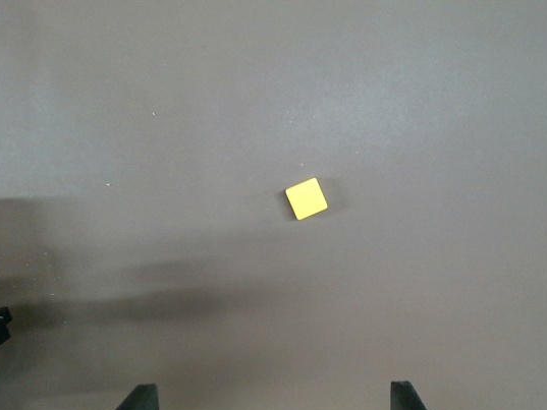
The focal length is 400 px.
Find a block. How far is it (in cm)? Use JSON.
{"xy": [306, 199], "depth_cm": 60.7}
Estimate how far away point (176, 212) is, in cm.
64.6
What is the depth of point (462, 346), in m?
0.690
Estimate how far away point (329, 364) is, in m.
0.700
